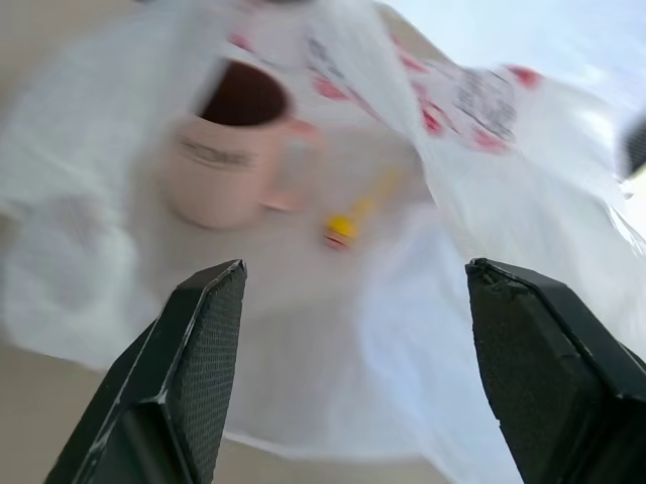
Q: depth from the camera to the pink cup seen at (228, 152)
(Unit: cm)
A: 21.7cm
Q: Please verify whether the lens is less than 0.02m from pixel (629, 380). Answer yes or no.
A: No
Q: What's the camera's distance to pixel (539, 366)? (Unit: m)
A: 0.067m
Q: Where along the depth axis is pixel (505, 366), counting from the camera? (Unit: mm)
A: 78mm
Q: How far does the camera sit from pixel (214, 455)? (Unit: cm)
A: 7.4cm
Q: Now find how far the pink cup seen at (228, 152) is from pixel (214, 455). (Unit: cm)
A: 17.0cm
